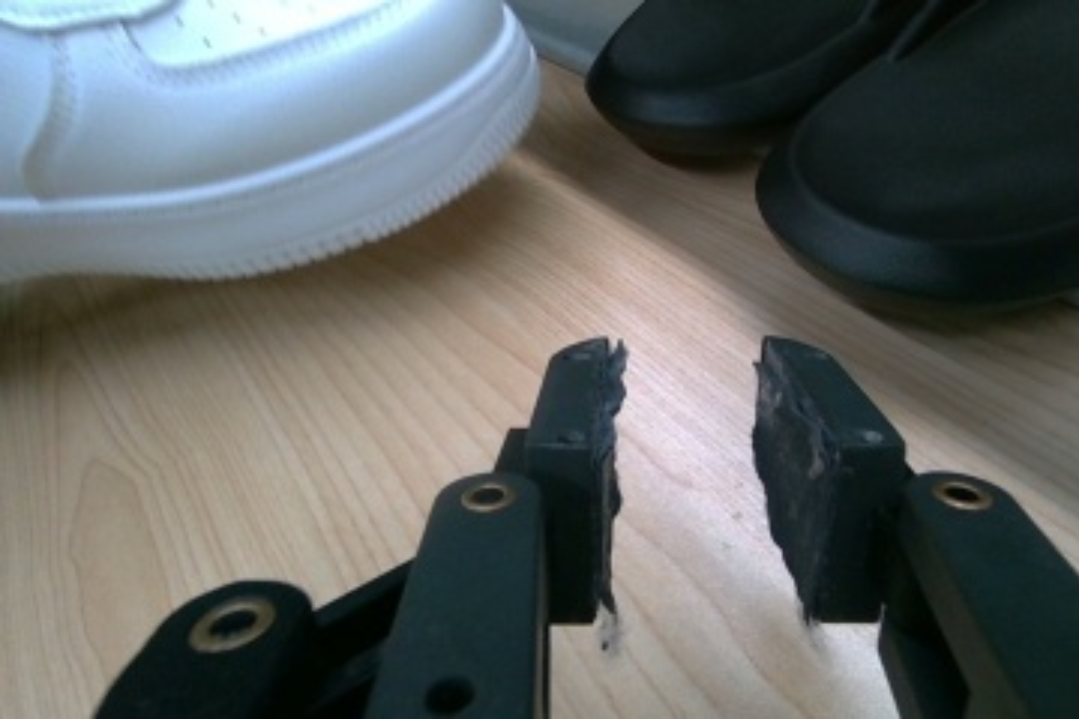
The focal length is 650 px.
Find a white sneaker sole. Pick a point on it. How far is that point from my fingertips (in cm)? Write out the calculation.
Where the fingertips would meet: at (685, 397), depth ≈ 11.2 cm
White sneaker sole: at (262, 223), depth ≈ 19.1 cm
Forward = object depth - fingertip depth = 19.1 - 11.2 = 7.9 cm
Right of the fingertips ≈ -11.8 cm
Down from the fingertips ≈ -4.7 cm
Total distance = √(forward² + right² + down²) = √(7.9² + (-11.8)² + (-4.7)²) = 15.0 cm
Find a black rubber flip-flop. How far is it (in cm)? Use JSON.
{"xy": [1029, 151], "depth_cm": 15.2}
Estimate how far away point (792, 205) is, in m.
0.16
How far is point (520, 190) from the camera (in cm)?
24.5
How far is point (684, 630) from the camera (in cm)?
14.0
